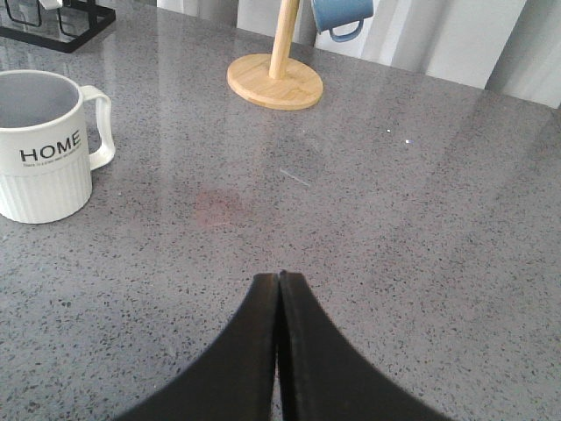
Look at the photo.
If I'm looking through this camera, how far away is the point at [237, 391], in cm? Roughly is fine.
6
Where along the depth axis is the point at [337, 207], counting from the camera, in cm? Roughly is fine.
43
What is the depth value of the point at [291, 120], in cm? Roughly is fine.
53
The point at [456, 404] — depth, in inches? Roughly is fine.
12
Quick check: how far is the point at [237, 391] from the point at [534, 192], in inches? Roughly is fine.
21
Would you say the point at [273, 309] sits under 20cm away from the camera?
yes
